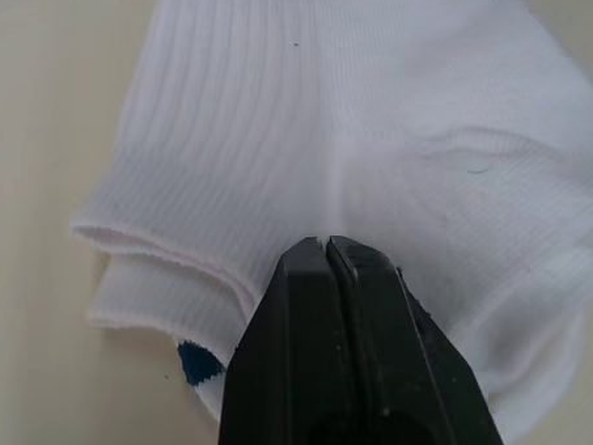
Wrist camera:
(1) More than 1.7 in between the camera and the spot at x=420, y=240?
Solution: Yes
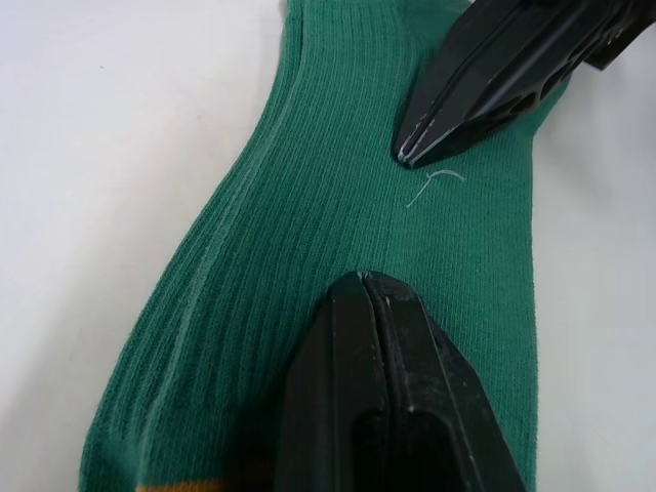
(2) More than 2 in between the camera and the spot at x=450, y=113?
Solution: Yes
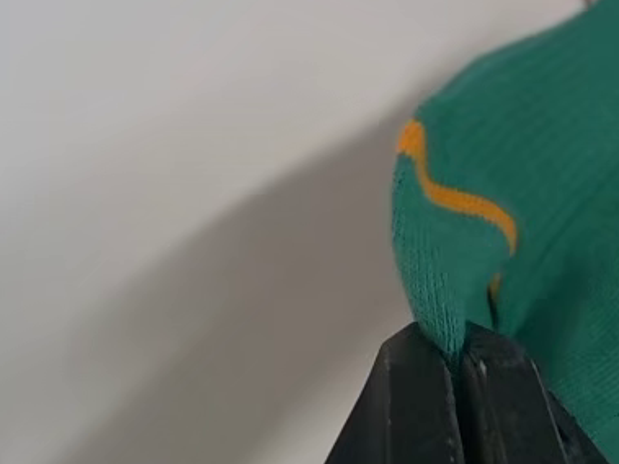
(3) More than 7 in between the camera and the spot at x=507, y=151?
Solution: No
